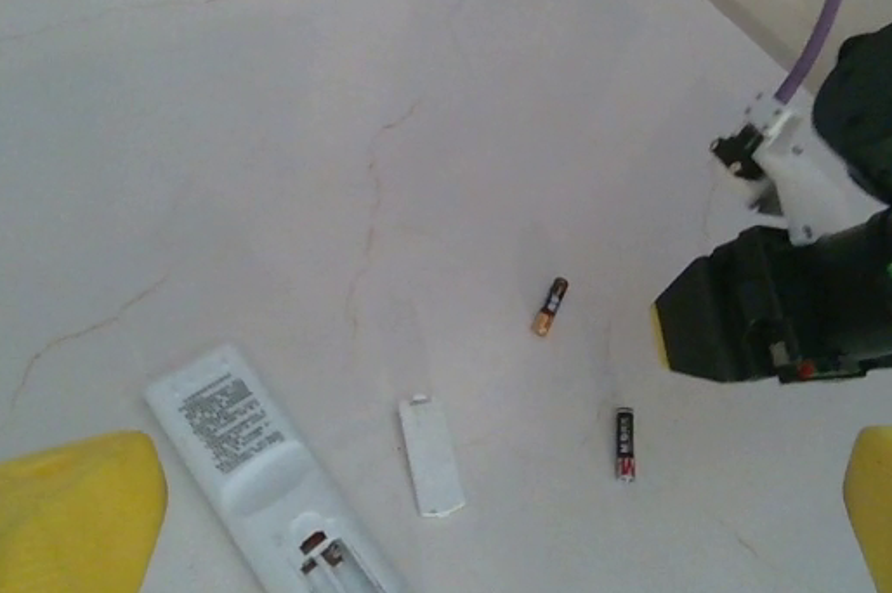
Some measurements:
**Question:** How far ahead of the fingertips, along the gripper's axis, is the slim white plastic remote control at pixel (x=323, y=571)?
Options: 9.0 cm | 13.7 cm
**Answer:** 13.7 cm

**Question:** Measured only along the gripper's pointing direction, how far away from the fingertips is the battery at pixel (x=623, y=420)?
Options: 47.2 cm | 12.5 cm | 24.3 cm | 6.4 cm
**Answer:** 24.3 cm

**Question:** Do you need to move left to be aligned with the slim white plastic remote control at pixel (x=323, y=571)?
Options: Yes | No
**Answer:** Yes

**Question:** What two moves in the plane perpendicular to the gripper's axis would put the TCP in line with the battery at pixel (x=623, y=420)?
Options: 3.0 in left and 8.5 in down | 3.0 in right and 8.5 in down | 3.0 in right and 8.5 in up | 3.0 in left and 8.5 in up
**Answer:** 3.0 in right and 8.5 in down

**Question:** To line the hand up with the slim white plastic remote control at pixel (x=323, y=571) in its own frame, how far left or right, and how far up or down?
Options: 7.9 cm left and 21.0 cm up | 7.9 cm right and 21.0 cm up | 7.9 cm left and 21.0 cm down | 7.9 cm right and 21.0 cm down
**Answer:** 7.9 cm left and 21.0 cm down

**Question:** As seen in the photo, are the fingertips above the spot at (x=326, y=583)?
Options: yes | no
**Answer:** yes

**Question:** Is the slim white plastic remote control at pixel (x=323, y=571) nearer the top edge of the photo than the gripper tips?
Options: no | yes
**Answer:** no

